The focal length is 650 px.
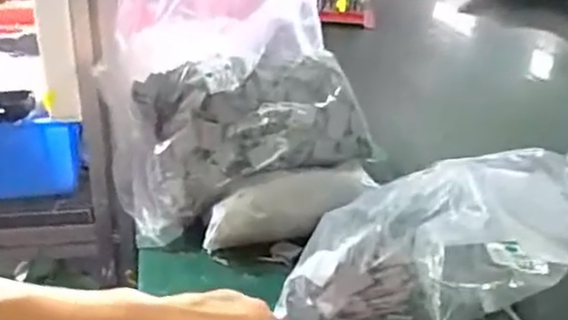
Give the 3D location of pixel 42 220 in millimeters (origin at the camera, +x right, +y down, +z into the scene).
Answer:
(-251, 63, 662)

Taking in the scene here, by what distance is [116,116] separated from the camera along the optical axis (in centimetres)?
60.6

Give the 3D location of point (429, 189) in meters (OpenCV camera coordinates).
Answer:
(0.104, 0.022, 0.474)

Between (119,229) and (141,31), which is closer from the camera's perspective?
(141,31)

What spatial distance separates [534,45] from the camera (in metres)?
1.241

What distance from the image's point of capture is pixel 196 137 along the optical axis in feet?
1.917

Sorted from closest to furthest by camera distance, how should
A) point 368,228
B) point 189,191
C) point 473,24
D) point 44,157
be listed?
point 368,228, point 189,191, point 44,157, point 473,24

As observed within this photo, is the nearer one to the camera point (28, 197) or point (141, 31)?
point (141, 31)

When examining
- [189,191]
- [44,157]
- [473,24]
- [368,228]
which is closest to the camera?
[368,228]

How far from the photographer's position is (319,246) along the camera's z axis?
1.648ft

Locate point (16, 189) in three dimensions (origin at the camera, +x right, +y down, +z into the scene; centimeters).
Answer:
(-27.6, 3.1, 66.0)

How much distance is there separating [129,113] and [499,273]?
1.151ft

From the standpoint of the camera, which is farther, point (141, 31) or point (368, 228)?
point (141, 31)

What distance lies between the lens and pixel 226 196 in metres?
0.577

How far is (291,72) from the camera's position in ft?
2.069

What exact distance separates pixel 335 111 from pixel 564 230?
227mm

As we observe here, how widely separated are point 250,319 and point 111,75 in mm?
325

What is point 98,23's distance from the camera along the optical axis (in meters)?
0.590

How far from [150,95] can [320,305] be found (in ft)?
0.846

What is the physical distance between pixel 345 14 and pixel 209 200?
2.877 feet

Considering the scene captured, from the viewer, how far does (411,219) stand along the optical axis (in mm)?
469

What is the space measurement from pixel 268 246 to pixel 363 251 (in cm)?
12.6

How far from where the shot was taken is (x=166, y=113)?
2.017 ft
